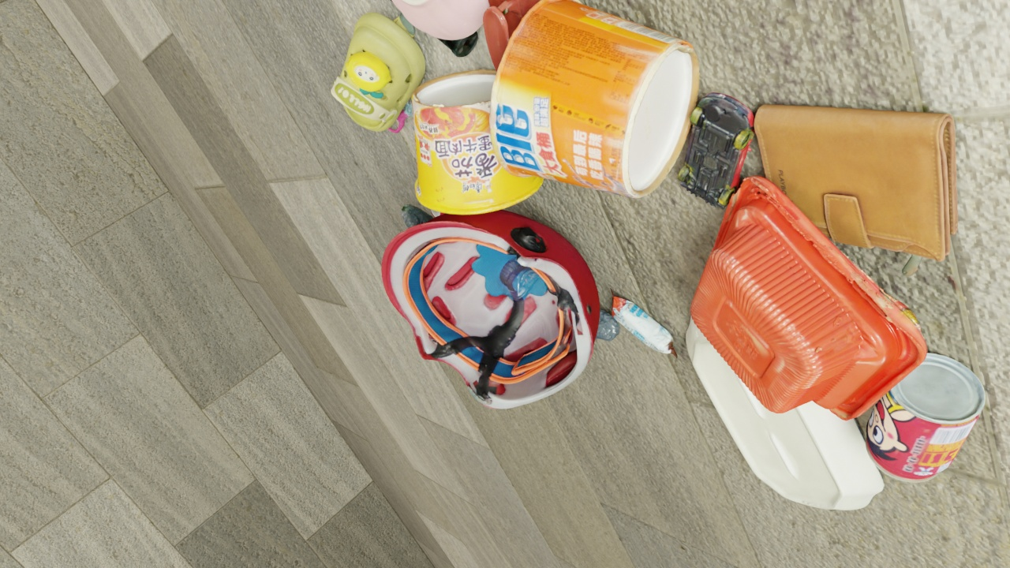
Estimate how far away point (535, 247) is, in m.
0.91
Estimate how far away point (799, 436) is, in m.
0.72
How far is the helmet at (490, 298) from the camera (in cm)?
79.9
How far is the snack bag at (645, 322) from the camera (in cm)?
81.4
